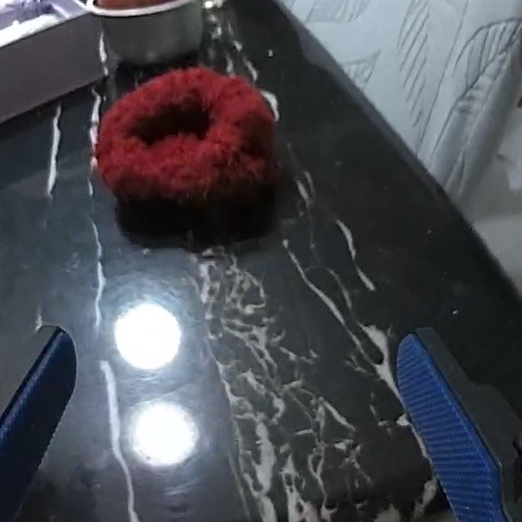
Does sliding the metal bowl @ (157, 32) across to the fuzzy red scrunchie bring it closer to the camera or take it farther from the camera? closer
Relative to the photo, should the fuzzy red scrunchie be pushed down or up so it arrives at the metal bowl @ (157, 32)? up
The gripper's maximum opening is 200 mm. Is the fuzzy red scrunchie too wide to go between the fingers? No
